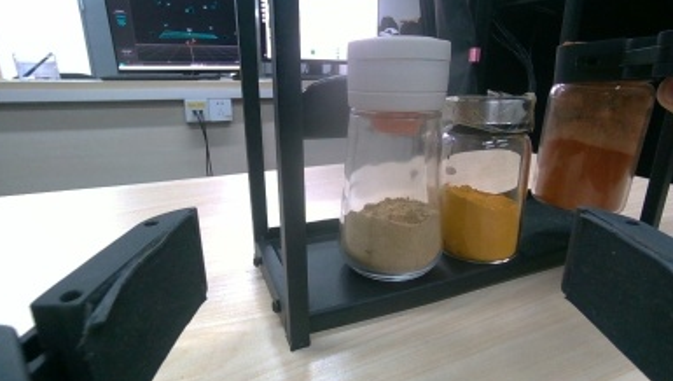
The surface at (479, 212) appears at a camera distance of 0.9ft.
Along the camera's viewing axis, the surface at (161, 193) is 1.6ft out.
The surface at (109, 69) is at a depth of 7.4ft.
